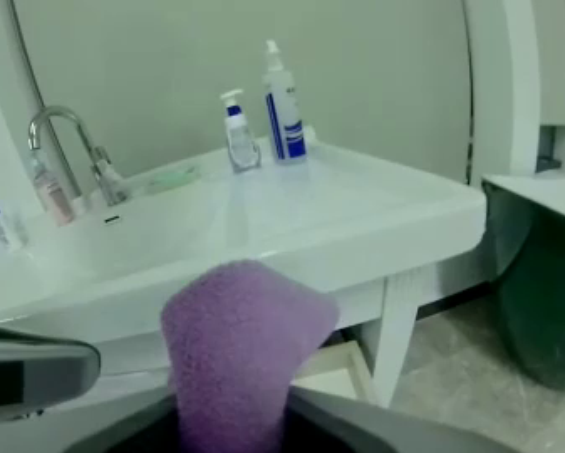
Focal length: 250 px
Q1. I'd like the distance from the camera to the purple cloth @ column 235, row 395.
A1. Approximately 0.066 m.

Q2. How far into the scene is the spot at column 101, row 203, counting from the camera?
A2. Approximately 0.535 m.

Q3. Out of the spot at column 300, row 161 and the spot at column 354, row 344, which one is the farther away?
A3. The spot at column 300, row 161.

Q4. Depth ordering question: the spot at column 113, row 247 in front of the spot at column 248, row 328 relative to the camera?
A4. No.

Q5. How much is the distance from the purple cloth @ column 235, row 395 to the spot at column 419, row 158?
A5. Approximately 1.112 m.

